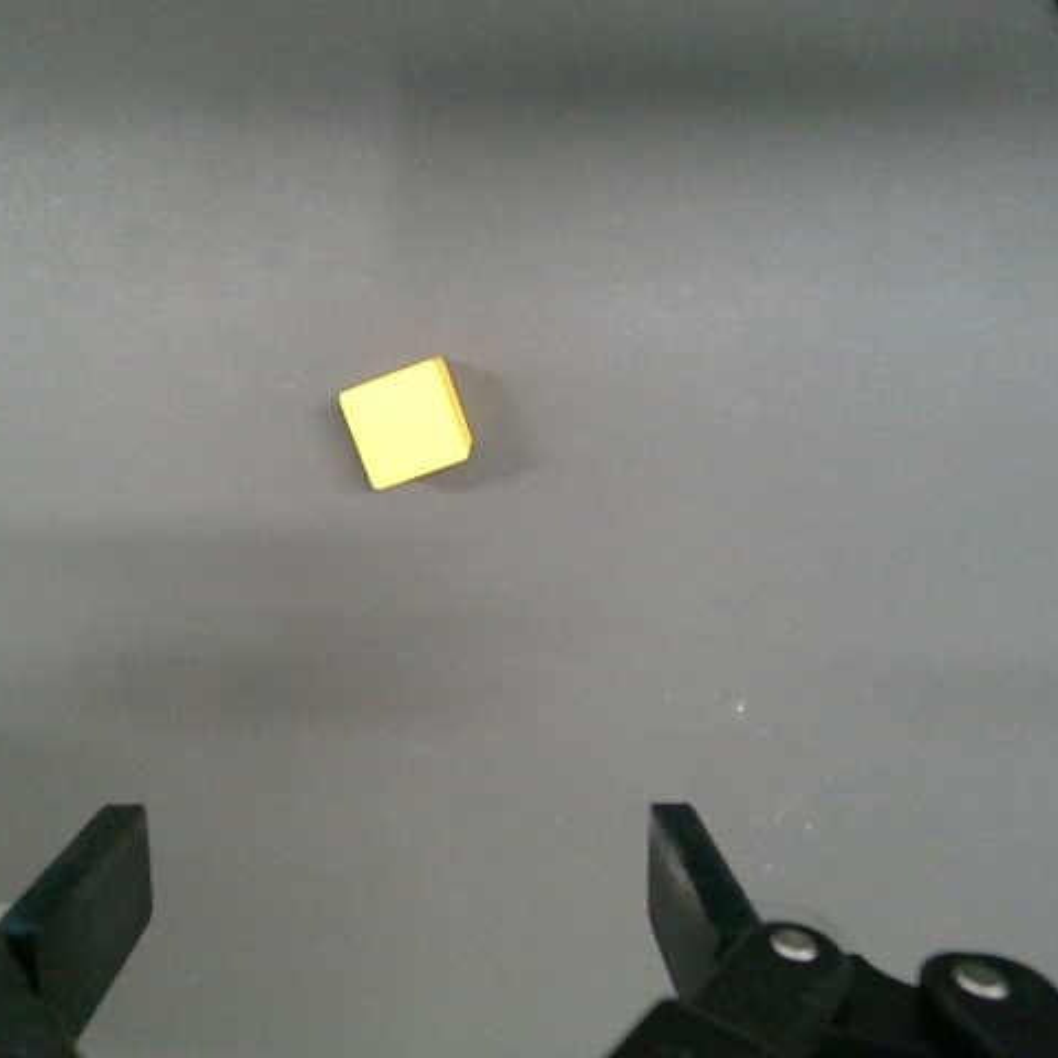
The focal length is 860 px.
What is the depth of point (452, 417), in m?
0.408
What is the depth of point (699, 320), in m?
0.439
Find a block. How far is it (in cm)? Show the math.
Location: (404, 417)
Edge pixels: (356, 442), (460, 405)
Size in pixels = sqrt((460 - 356)^2 + (442 - 405)^2) = 110 px
True size: about 5.3 cm
Distance from the camera = focal length * true size / size in pixels = 860 * 5.3 / 110 = 41.4 cm
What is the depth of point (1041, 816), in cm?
48.6
